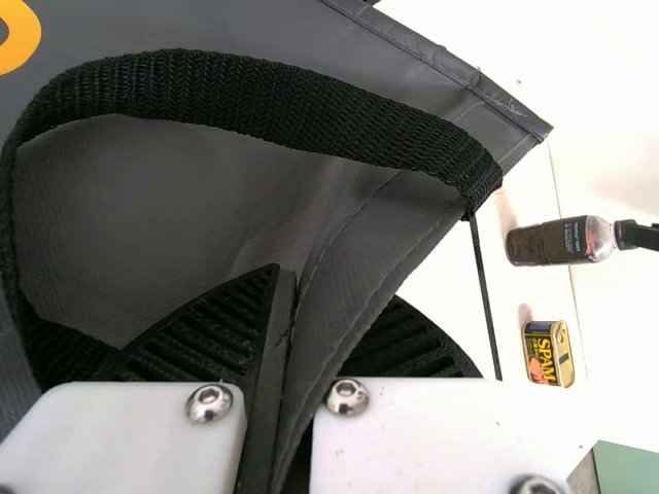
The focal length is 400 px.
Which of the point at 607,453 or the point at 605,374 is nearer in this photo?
the point at 605,374

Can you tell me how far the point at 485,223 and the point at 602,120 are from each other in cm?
31.5

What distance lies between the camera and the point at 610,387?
72.0 cm

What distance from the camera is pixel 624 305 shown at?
68.5 centimetres

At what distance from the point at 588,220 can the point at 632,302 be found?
257mm

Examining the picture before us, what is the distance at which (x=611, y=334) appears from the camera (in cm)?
70.7

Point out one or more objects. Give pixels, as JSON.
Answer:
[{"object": "black handle", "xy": [258, 99]}]

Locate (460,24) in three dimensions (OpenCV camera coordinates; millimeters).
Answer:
(179, -295, 543)

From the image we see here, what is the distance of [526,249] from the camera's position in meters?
0.598

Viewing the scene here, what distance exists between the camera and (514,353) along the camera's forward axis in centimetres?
59.9

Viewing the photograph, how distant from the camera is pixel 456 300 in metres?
0.530

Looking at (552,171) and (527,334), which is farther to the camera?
(552,171)

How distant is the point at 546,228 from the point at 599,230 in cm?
6.6

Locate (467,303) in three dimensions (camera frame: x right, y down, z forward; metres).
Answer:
(0.188, 0.084, 0.543)

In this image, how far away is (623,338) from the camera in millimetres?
692

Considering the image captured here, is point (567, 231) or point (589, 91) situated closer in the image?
point (567, 231)

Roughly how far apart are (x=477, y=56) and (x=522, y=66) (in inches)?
4.75

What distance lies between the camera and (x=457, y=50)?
0.610 m
